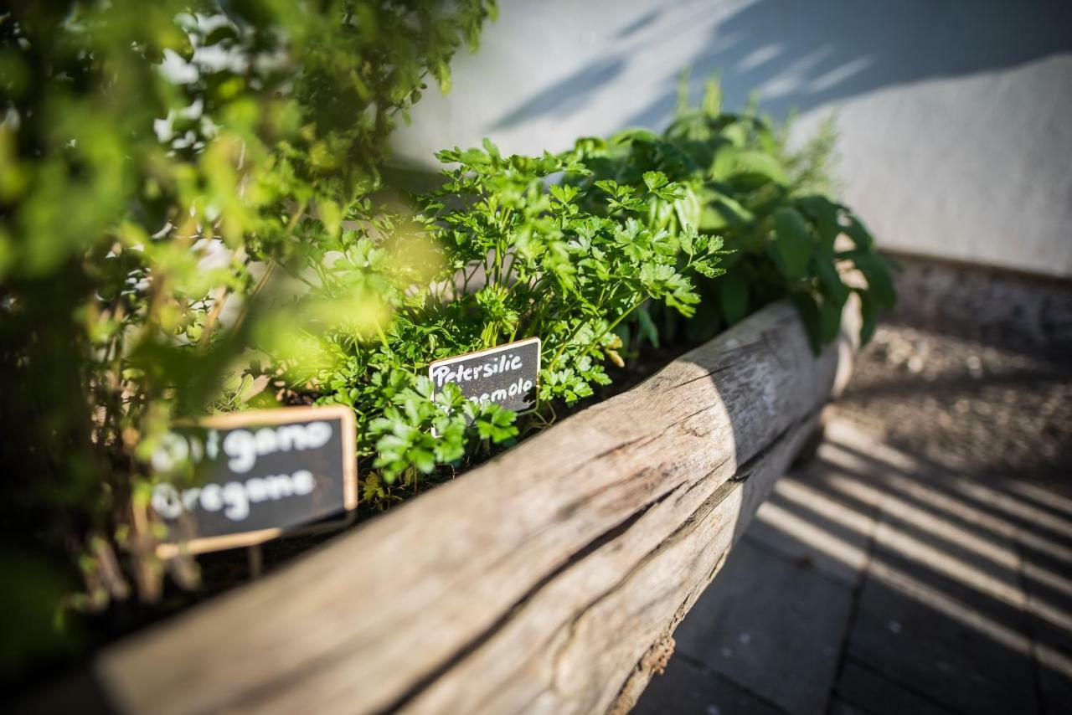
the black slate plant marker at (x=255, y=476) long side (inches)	4
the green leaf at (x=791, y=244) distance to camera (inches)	22
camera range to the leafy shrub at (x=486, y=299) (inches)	16
